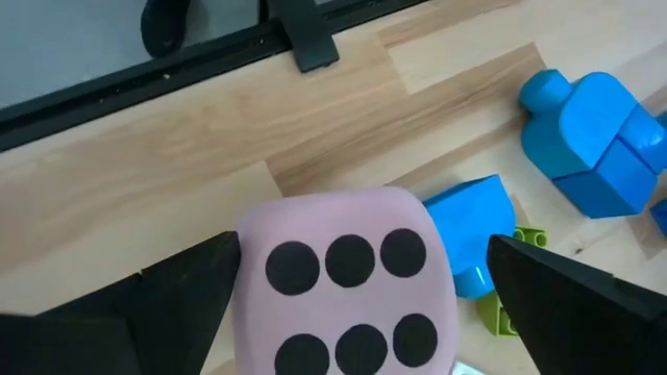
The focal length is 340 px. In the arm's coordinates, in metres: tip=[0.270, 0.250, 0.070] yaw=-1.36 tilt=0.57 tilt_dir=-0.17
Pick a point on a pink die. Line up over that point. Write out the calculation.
Pink die: at (346, 300)
Going straight down, the gripper lands at: (363, 246)
Gap right in the picture ≈ -0.006 m
Gap up in the picture ≈ -0.017 m
Picture right, in the arm's axes = (cos(yaw), sin(yaw)) = (cos(-1.36), sin(-1.36)) = (0.209, -0.978)
Picture up, in the arm's axes = (-sin(yaw), cos(yaw)) = (0.978, 0.209)
Move = gap right * picture right + gap up * picture up = -0.006 * (0.209, -0.978) + (-0.017) * (0.978, 0.209) = (-0.018, 0.002) m
New position = tip + move = (0.270, 0.250) + (-0.018, 0.002) = (0.252, 0.252) m
Length of the move = sqrt((-0.018)^2 + 0.002^2) = 0.018 m
Lined up before the move (within 0.02 m)? 0.018 < 0.02, so yes
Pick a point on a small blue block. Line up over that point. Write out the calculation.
Small blue block: at (579, 110)
Going straight down, the gripper lands at: (363, 246)
Gap right in the picture ≈ 0.154 m
Gap up in the picture ≈ 0.081 m
Picture right, in the arm's axes = (cos(yaw), sin(yaw)) = (cos(-1.36), sin(-1.36)) = (0.209, -0.978)
Picture up, in the arm's axes = (-sin(yaw), cos(yaw)) = (0.978, 0.209)
Move = gap right * picture right + gap up * picture up = 0.154 * (0.209, -0.978) + 0.081 * (0.978, 0.209) = (0.111, -0.134) m
New position = tip + move = (0.270, 0.250) + (0.111, -0.134) = (0.381, 0.116) m
Length of the move = sqrt(0.111^2 + (-0.134)^2) = 0.174 m
Lined up before the move (within 0.02 m)? 0.174 >= 0.02, so no
